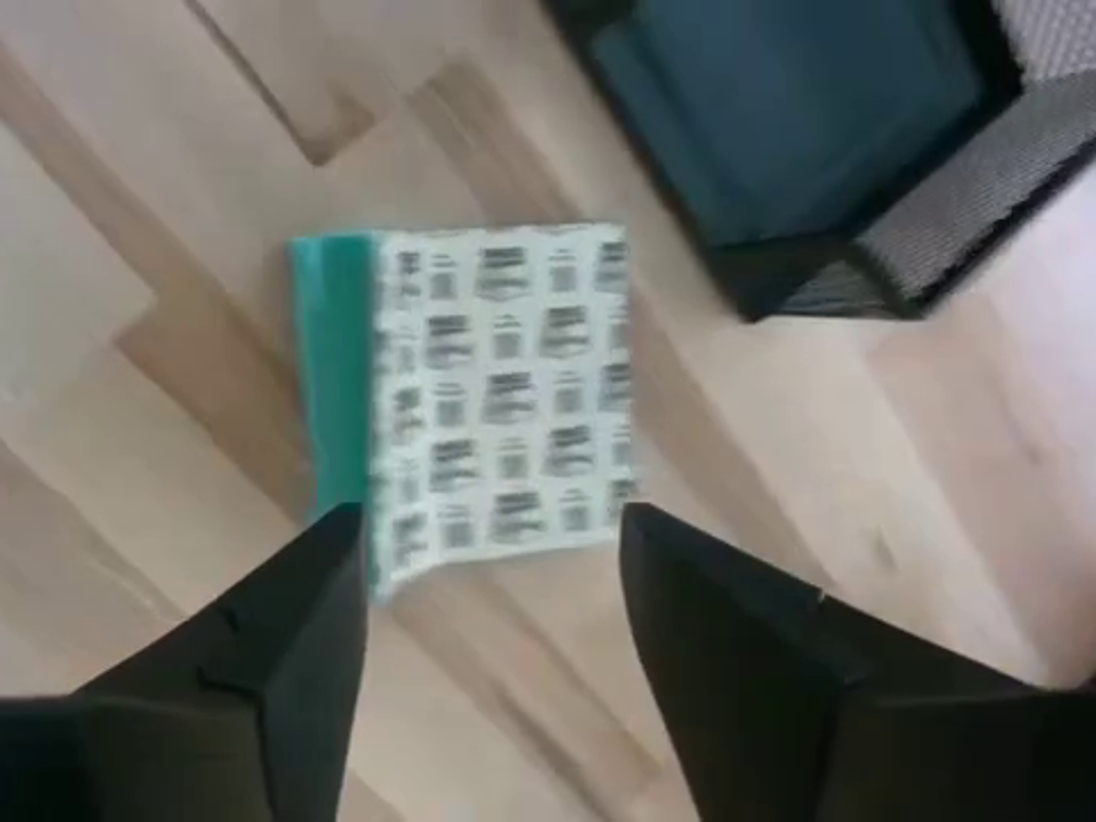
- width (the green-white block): 8.2 cm.
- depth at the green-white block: 18.1 cm.
